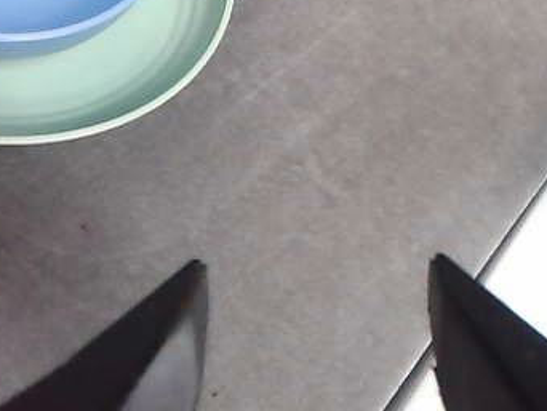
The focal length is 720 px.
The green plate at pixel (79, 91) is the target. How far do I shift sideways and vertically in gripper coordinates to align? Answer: It's 10.5 cm left and 3.4 cm down in the gripper's frame.
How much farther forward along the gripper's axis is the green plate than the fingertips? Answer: About 19.2 cm.
